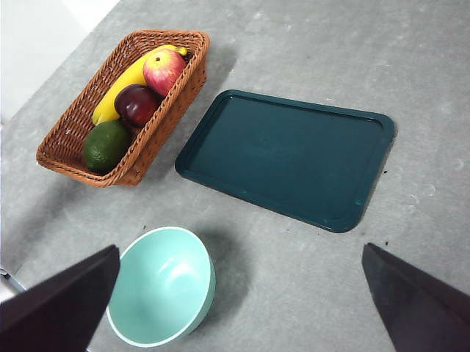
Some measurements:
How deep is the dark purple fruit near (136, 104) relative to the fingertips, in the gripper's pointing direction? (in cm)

That'd be 39.5 centimeters.

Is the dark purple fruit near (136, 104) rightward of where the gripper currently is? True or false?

false

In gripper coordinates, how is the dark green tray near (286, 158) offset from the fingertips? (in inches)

The fingertips will meet the dark green tray near (286, 158) after a gripper-frame move of 2.3 inches right, 2.4 inches down and 11.9 inches forward.

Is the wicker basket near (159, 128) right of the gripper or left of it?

Left, that's it.

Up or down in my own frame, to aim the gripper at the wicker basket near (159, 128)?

To aim directly at the wicker basket near (159, 128), the end effector must shift, in its own frame, down.

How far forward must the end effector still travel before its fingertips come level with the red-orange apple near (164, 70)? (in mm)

Roughly 417 millimeters ahead of the tips.

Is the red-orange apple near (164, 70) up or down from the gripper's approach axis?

For pointing at the red-orange apple near (164, 70), the required vertical shift in the gripper frame is up.

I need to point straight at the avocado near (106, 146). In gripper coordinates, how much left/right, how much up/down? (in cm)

In the end effector's frame, pointing the fingers straight at the avocado near (106, 146) calls for a shift of 19.1 centimeters left and 6.0 centimeters down.

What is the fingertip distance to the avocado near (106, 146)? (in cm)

40.3 centimeters from the fingertips.

